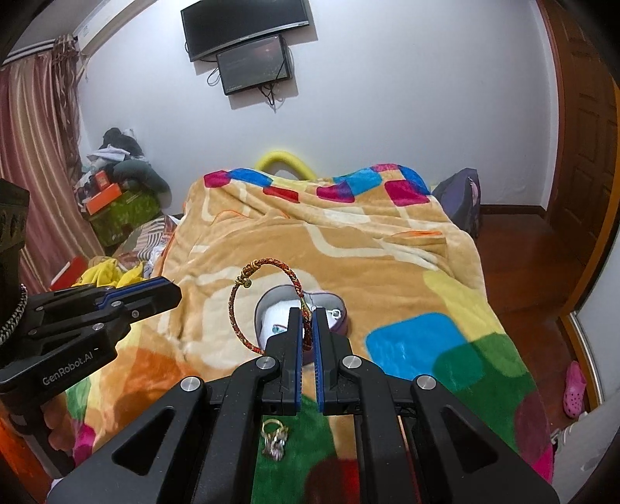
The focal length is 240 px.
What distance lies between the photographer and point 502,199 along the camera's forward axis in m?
1.249

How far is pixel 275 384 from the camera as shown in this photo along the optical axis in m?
0.072

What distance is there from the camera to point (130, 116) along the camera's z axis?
121.1cm

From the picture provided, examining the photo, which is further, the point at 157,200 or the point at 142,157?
the point at 157,200

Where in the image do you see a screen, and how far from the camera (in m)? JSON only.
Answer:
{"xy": [254, 64], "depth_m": 0.961}

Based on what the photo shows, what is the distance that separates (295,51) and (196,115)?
28.65 inches

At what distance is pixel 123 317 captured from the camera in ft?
0.343

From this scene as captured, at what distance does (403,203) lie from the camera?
588mm

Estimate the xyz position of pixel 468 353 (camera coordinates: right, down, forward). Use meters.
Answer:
(0.168, 0.098, 0.185)

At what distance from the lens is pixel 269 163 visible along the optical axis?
1.371m

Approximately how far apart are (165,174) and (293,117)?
1033 mm

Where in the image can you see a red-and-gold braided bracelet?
(236,310)

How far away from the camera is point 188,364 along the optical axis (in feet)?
0.747

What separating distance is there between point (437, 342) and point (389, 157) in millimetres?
1313

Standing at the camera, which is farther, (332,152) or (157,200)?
(157,200)

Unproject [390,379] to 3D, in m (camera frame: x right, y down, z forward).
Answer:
(0.030, 0.043, 0.071)

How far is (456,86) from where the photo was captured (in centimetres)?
89.4

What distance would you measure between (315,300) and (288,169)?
4.149 ft

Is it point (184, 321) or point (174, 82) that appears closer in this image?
point (184, 321)
